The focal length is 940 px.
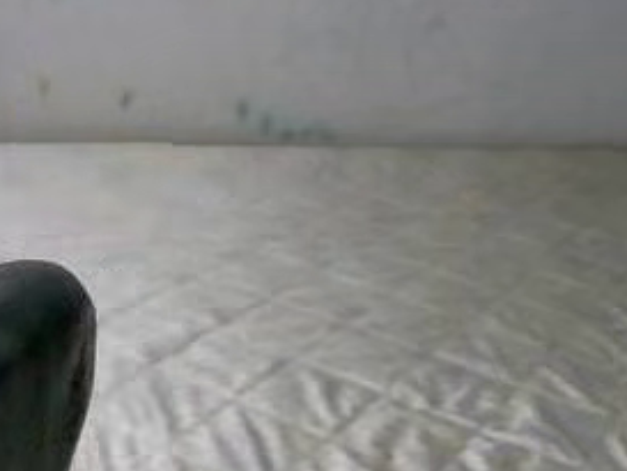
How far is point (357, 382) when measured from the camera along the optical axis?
2.793 ft

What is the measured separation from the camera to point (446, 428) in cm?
79.8

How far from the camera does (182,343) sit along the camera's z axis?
88.8cm

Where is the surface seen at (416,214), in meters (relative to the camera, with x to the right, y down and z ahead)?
(0.137, -0.026, 1.242)

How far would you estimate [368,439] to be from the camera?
0.774m

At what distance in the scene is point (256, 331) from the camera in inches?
36.19

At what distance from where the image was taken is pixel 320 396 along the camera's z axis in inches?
32.52

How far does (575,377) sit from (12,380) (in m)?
0.873

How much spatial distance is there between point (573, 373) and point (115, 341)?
0.444m

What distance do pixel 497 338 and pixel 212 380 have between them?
305 mm

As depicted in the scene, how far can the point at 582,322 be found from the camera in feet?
3.290

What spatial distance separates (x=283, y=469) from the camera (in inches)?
28.59

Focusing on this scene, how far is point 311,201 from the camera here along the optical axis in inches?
49.61

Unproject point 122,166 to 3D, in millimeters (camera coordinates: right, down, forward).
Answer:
(-268, -95, 1315)

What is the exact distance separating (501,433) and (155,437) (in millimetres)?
296

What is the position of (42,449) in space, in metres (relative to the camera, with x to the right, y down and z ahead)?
(-0.026, 0.020, 0.088)

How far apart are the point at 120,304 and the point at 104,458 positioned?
251mm
